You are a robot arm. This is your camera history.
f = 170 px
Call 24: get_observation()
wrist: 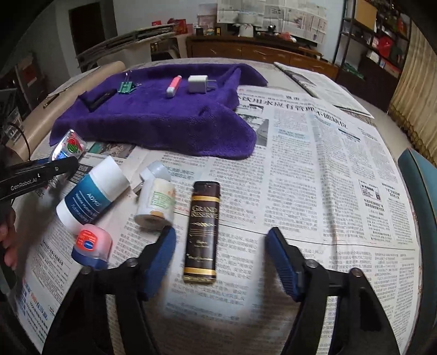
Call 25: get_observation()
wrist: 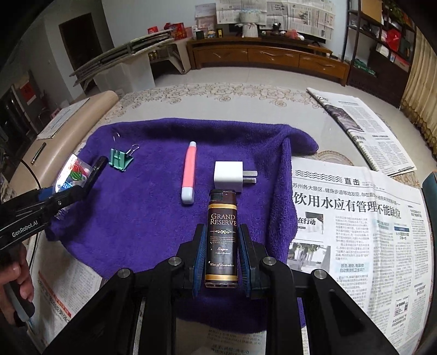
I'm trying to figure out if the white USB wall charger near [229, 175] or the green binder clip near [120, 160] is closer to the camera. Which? the white USB wall charger
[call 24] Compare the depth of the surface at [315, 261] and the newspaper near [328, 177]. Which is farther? the newspaper near [328, 177]
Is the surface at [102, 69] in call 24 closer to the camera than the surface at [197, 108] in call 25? no
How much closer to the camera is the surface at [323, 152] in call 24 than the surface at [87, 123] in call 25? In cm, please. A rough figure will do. 15 cm
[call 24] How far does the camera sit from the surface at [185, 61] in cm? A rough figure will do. 41 cm
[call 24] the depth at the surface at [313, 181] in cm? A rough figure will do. 15 cm
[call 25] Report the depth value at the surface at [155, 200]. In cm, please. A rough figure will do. 18 cm
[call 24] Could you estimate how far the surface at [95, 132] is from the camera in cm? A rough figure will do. 17 cm
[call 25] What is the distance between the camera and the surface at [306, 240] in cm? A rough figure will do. 15 cm
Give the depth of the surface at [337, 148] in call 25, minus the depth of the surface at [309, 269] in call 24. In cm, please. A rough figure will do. 15 cm
